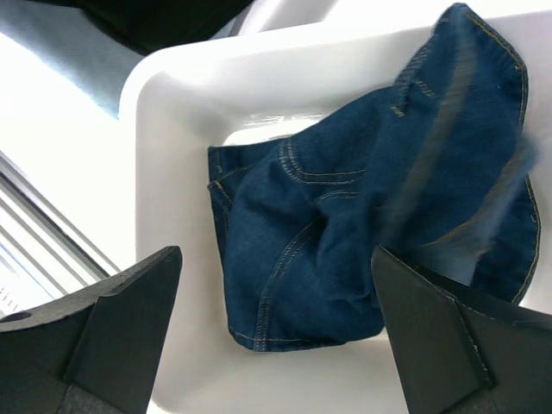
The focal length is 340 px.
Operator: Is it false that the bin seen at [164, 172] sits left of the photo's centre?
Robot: no
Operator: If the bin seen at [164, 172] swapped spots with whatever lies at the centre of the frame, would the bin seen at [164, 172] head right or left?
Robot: right
